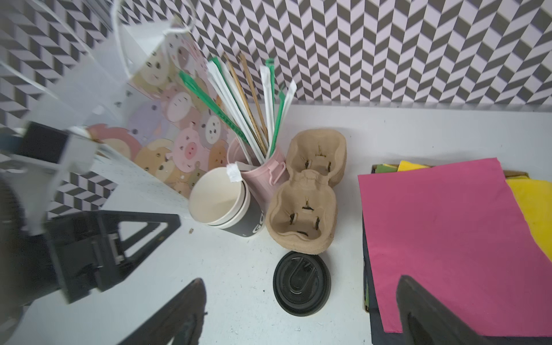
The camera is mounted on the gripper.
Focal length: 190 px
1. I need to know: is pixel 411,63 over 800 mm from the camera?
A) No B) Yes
A) No
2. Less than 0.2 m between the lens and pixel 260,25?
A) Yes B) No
B) No
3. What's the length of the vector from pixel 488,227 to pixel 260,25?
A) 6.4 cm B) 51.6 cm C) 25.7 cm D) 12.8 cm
B) 51.6 cm
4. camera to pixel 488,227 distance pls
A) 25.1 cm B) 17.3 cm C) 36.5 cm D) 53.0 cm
A) 25.1 cm
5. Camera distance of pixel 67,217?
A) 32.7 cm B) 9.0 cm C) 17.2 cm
C) 17.2 cm
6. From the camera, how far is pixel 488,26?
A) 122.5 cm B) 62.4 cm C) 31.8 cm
C) 31.8 cm
